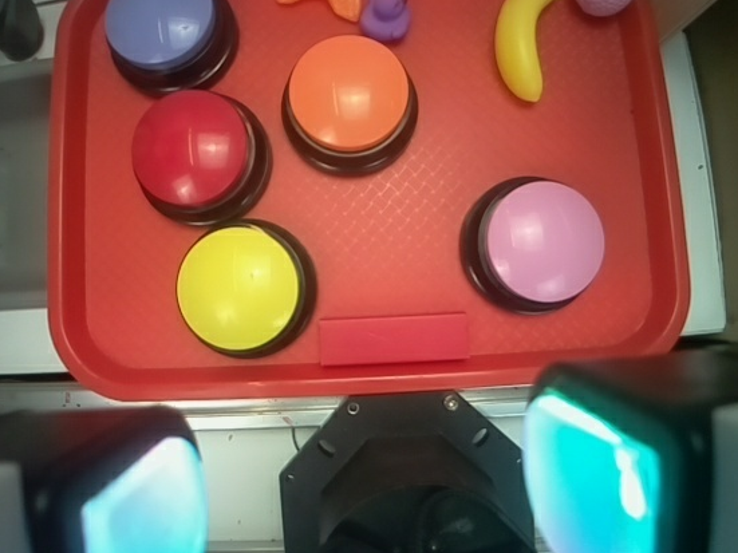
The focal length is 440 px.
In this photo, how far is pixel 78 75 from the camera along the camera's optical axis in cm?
28.2

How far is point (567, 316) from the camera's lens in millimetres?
288

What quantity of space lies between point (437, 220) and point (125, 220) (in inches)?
8.06

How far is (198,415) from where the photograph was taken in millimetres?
282

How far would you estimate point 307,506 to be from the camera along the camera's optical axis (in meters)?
0.263

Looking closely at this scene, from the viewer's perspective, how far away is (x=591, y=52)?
296 mm

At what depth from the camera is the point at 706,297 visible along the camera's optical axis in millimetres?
293

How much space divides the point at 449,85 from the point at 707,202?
200mm

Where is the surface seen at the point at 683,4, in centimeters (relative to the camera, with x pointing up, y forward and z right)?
(18.0, 26.6, 20.8)

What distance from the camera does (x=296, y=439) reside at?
284 millimetres

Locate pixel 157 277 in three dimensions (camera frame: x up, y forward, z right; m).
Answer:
(-0.001, 0.283, -0.137)

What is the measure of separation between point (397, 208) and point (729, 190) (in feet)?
0.762

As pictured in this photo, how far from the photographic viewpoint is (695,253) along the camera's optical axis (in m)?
0.294

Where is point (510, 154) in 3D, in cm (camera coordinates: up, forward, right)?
(8.1, 29.2, 9.5)

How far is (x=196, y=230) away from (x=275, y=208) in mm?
53

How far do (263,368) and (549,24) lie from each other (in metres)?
0.303

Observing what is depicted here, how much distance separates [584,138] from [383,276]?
0.166 meters

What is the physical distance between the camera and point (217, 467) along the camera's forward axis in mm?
282
